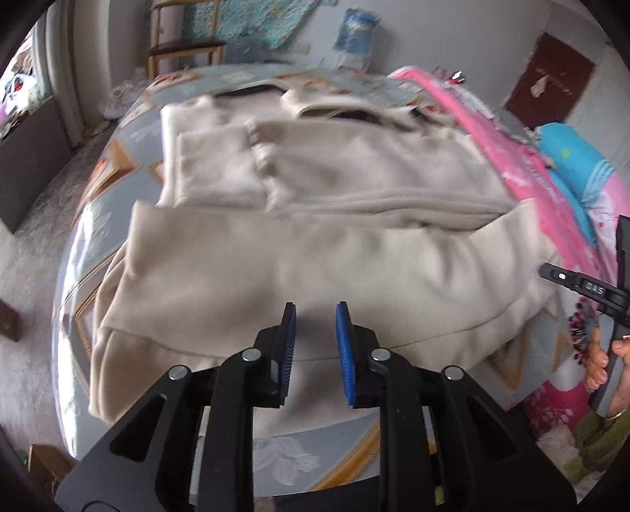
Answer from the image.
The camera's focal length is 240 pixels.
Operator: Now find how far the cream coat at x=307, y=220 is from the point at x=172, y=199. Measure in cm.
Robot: ~9.6 cm.
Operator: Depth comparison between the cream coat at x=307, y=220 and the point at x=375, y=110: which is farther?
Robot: The point at x=375, y=110.
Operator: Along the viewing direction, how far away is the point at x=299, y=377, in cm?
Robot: ~11.6 cm.
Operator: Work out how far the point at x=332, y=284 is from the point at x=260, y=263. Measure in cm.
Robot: ~4.5 cm.
